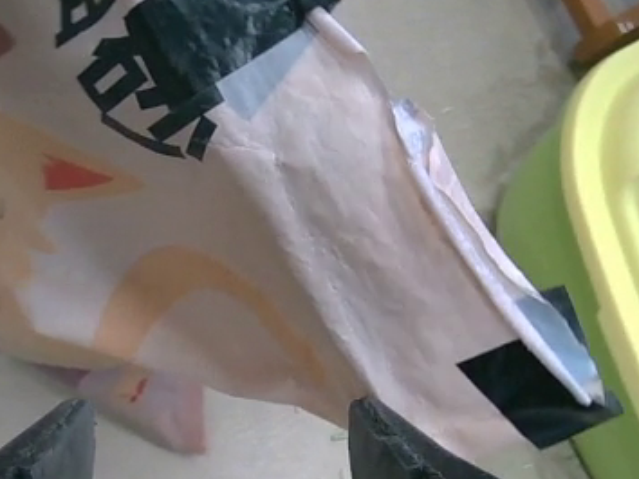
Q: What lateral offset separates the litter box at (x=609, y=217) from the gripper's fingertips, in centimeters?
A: right: 14.6 cm
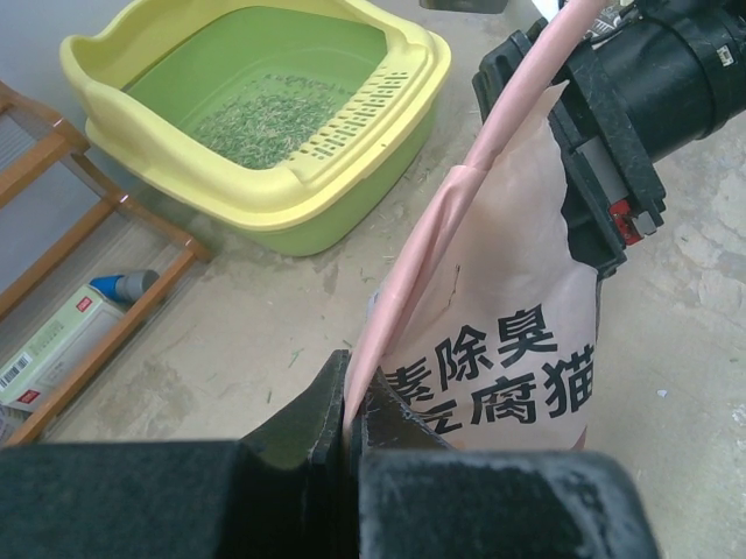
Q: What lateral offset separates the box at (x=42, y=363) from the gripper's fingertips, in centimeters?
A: left: 27.5 cm
